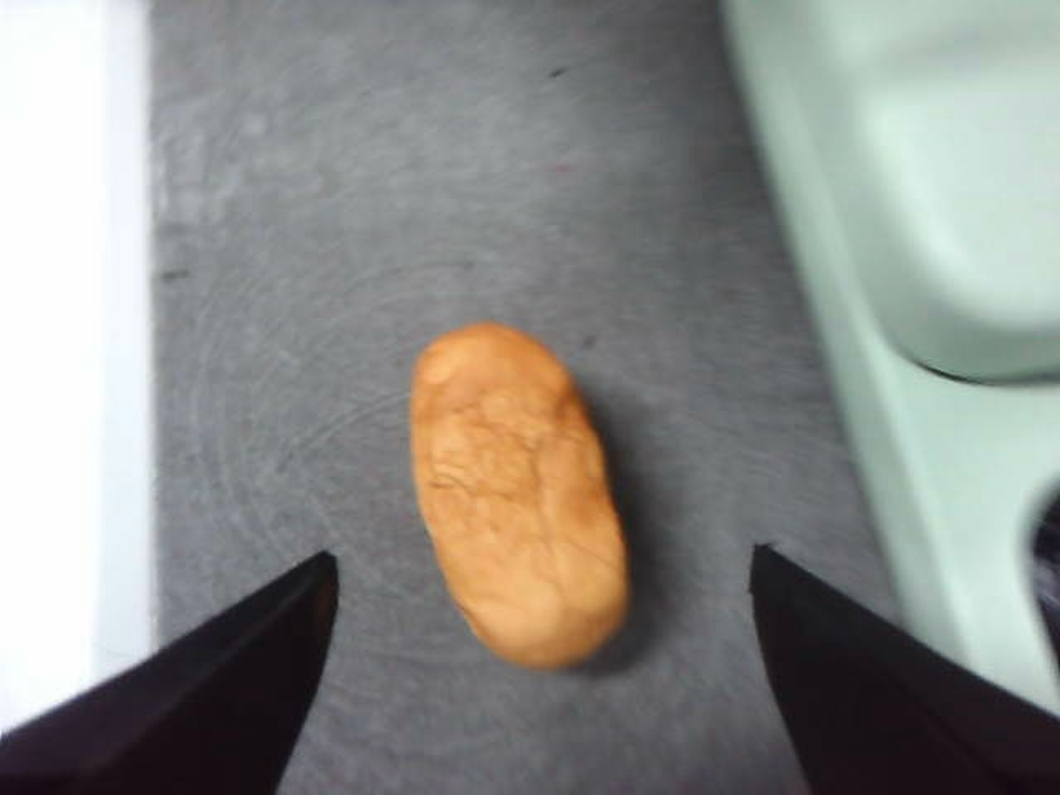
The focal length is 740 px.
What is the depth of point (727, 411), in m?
0.238
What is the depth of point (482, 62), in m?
0.282
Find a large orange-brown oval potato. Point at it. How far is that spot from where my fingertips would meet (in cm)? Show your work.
Where the fingertips would meet: pixel (549, 574), depth ≈ 12.3 cm
Large orange-brown oval potato: pixel (509, 472), depth ≈ 18.7 cm
Forward = object depth - fingertip depth = 18.7 - 12.3 = 6.4 cm
Right of the fingertips ≈ -0.9 cm
Down from the fingertips ≈ -1.0 cm
Total distance = √(forward² + right² + down²) = √(6.4² + (-0.9)² + (-1.0)²) = 6.5 cm
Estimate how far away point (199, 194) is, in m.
0.266
